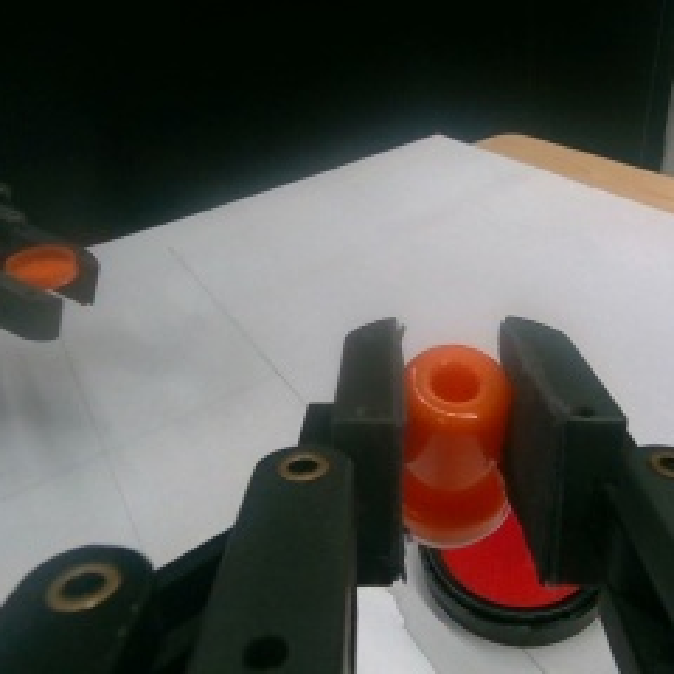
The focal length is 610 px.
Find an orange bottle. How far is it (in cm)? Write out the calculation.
Location: (459, 386)
Opposite edges: (456, 346), (456, 546)
Size in the image = 546 - 346 = 200 px
True size ≈ 3.2 cm
Distance = focal length × true size / size in the image = 610 × 3.2 / 200 = 9.8 cm
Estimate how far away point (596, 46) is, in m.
1.196
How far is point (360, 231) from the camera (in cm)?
45.2
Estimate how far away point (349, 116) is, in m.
0.846
